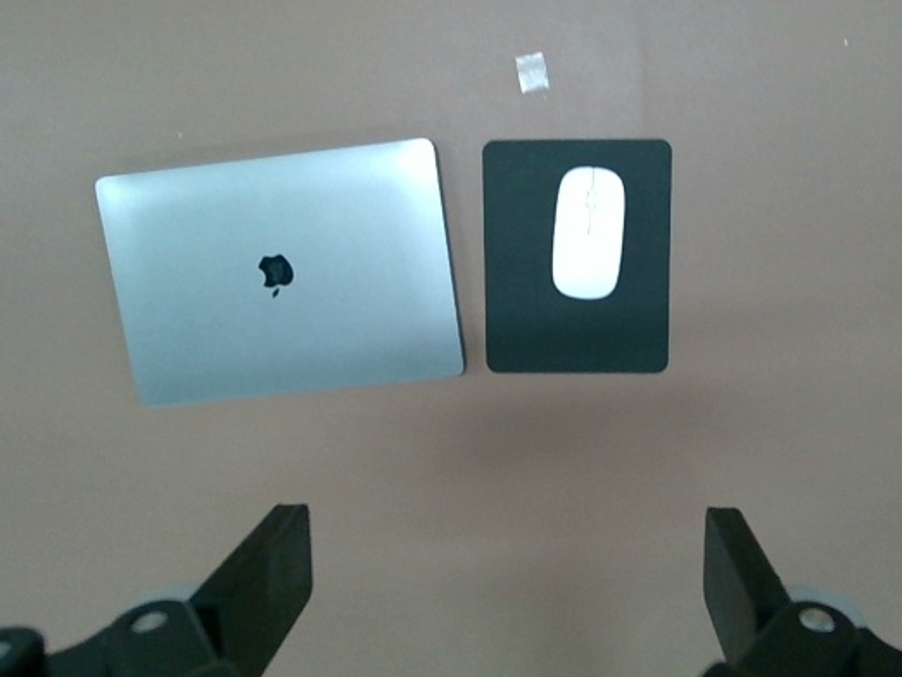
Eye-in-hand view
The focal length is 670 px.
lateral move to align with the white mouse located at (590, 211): Right by 1.7 inches.
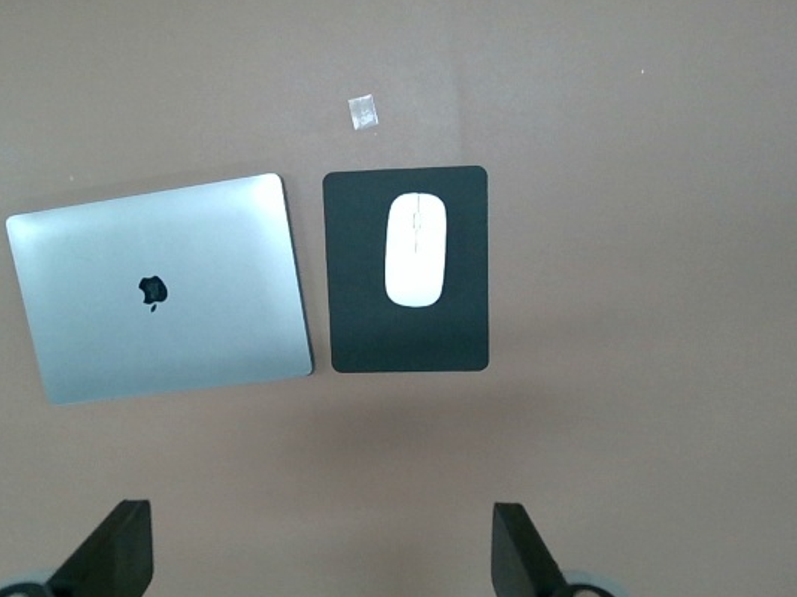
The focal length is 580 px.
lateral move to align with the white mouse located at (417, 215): Right by 2.6 inches.
